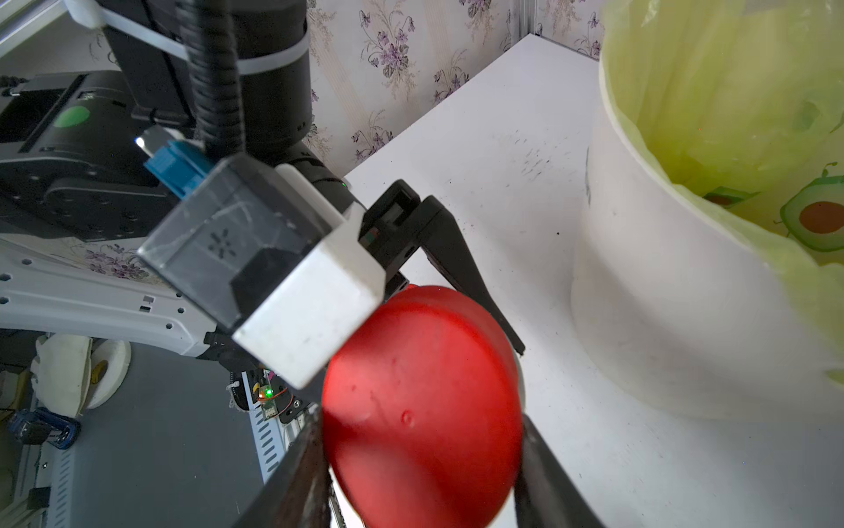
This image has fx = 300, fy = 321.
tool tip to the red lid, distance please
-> 2.7 cm
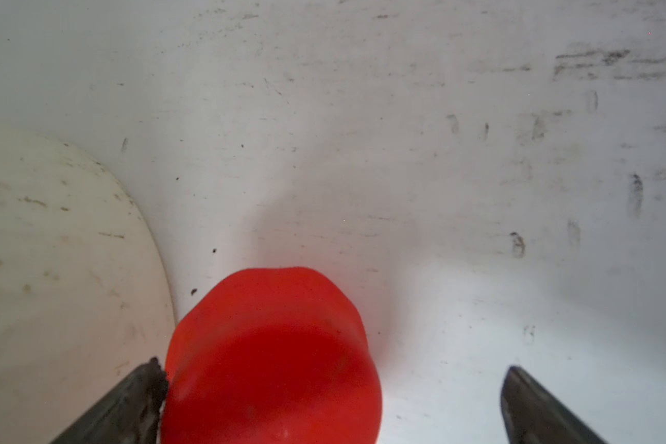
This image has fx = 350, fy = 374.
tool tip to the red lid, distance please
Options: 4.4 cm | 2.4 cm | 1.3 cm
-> 2.4 cm
